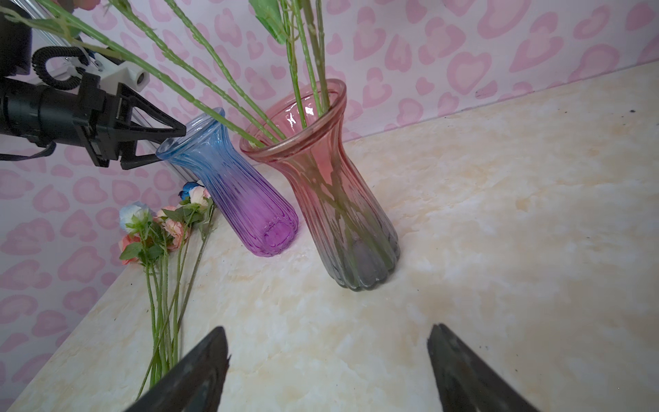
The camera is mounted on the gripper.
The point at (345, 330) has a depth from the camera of 27.8 centimetres.
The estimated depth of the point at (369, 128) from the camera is 57.3 centimetres.
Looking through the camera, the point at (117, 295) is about 54.2 centimetres away.
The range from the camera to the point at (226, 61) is 55.1 centimetres.
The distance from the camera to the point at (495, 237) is 27.6 centimetres.
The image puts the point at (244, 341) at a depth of 32.3 centimetres.
